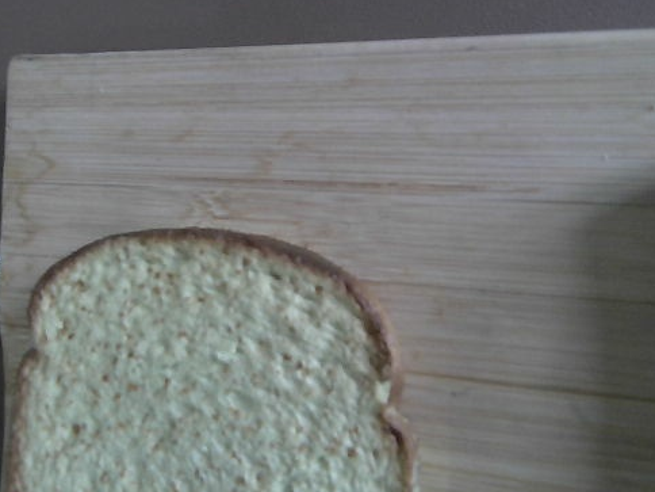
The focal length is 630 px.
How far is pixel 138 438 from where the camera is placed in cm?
16.7

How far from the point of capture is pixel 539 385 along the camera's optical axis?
0.16 meters

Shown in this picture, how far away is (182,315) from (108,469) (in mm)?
47

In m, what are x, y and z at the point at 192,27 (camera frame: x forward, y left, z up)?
(0.197, 0.043, 0.070)

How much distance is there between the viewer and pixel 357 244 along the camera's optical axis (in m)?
0.17

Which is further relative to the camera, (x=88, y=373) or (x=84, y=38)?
(x=84, y=38)

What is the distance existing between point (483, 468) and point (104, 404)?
10.1 cm

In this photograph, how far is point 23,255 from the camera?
0.20m

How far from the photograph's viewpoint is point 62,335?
17.1 cm

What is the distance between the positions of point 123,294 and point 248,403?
0.146 ft

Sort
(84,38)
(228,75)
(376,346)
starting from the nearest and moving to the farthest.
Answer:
(376,346) < (228,75) < (84,38)

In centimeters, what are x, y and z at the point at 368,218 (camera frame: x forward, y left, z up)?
(17.1, -1.1, 0.7)

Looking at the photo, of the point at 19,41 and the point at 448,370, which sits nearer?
the point at 448,370

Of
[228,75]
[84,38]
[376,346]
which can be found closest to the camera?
[376,346]

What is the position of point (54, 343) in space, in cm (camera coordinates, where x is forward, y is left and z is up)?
(17.2, 7.6, -2.7)

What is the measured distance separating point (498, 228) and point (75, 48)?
0.15 metres

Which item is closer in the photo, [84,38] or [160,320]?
[160,320]

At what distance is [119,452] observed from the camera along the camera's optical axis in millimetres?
168

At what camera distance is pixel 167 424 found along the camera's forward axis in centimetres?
16.5

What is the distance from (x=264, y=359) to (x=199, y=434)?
0.03 metres

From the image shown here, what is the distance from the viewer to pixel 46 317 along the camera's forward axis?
172 millimetres

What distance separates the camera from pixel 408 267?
0.17 metres

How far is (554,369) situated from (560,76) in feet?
0.24
